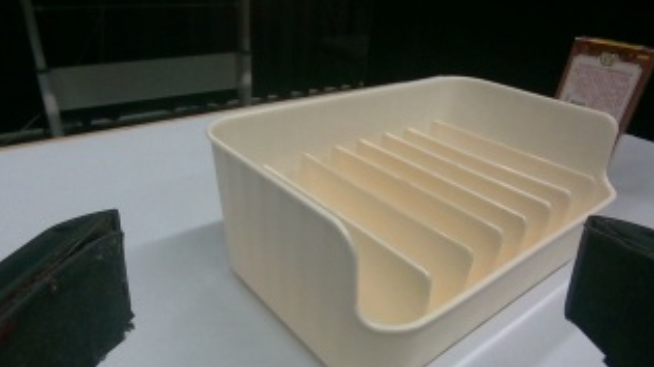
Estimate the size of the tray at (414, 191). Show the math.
True size ≈ 23.4 cm
Edges: (230, 263), (613, 198)
Size in the image = √((613 − 230)² + (263 − 198)²) = 388 px
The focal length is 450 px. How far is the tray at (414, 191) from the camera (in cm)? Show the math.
Depth = focal length × true size / size in the image = 450 × 23.4 / 388 = 27.1 cm
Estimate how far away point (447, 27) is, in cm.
103.1
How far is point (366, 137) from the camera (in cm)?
31.1
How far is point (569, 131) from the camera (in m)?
0.30
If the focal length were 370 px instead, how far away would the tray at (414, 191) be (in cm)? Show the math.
Depth = focal length × true size / size in the image = 370 × 23.4 / 388 = 22.3 cm
